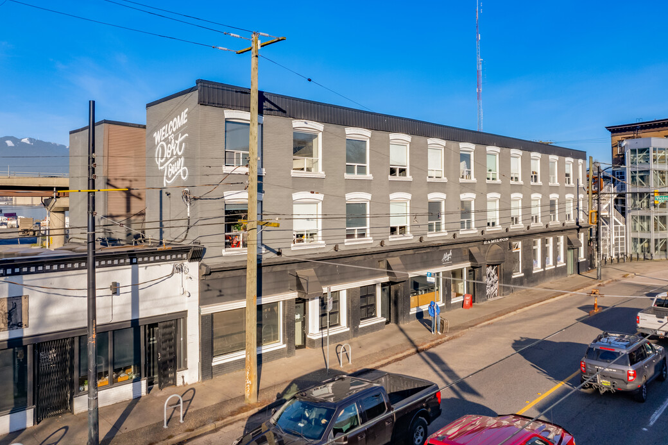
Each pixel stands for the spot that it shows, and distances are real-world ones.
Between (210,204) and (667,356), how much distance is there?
1964cm

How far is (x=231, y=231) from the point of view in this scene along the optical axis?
18.3m

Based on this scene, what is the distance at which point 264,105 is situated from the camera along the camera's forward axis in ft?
63.0

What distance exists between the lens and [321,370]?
17.7 meters

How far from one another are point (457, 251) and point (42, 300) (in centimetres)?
2292

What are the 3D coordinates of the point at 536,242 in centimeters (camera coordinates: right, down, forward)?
(1677, 162, 3721)

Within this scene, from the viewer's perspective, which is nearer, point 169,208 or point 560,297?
point 169,208

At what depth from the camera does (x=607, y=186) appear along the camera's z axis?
53599mm

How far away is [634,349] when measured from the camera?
46.3 ft

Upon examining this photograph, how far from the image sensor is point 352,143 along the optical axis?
23.1m

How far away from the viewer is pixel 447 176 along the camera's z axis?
28591 mm

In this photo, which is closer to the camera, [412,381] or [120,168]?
[412,381]

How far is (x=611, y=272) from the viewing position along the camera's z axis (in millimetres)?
42154

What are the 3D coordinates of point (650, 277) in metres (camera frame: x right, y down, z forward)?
(27.28, 4.73, 38.62)

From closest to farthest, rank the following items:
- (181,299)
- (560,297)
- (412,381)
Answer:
(412,381)
(181,299)
(560,297)

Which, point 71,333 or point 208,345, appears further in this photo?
point 208,345

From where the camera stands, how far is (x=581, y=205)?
1731 inches

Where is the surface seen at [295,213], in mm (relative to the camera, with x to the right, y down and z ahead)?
(-1744, -395, 20370)

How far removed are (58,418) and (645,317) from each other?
2249 cm

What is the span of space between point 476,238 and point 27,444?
26.0 m

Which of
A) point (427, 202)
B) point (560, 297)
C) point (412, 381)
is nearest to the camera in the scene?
point (412, 381)

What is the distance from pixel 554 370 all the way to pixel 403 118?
15.0 m

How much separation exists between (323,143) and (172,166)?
6910mm
